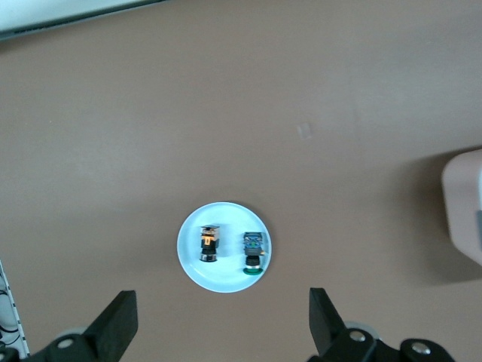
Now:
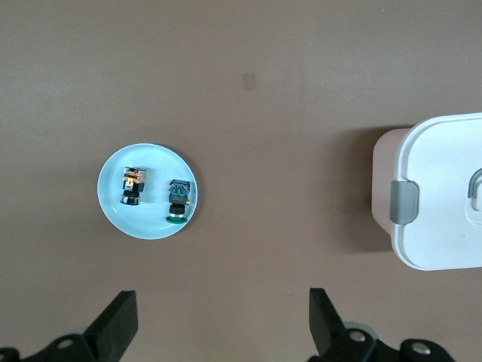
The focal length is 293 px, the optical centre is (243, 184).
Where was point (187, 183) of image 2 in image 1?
[259, 234]
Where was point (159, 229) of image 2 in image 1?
[237, 282]
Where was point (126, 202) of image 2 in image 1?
[205, 260]
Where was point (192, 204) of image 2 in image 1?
[266, 253]
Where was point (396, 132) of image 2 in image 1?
[465, 156]
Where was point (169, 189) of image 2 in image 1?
[244, 242]
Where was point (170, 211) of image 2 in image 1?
[246, 263]
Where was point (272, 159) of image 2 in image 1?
[338, 200]
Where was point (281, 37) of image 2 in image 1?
[331, 86]
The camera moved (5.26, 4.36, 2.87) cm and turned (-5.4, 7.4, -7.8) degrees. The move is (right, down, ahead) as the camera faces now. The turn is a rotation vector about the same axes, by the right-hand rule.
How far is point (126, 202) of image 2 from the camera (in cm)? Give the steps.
Match in image 1: (205, 260)
Lens distortion: small
With the camera's turn undone = (205, 260) rotated by (5.4, -7.4, 7.8) degrees = (159, 224)
Shift in x = 159 − 126 = 33 px
Pixels from centre = 159 − 243 = -84 px
Depth = (focal length × move right − pixels from centre × move ahead) ÷ shift = (293 × 5.26 − (-84) × 2.87) ÷ 33 = (1541.18 − (-241.08)) ÷ 33 = 1782.26 ÷ 33 = 54.0 cm
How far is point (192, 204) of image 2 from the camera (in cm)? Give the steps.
Match in image 1: (266, 253)
Lens distortion: small
With the camera's turn undone = (266, 253) rotated by (5.4, -7.4, 7.8) degrees = (221, 224)
Shift in x = 221 − 192 = 29 px
Pixels from centre = 221 − 243 = -22 px
Depth = (focal length × move right − pixels from centre × move ahead) ÷ shift = (293 × 5.26 − (-22) × 2.87) ÷ 29 = (1541.18 − (-63.14)) ÷ 29 = 1604.32 ÷ 29 = 55.3 cm
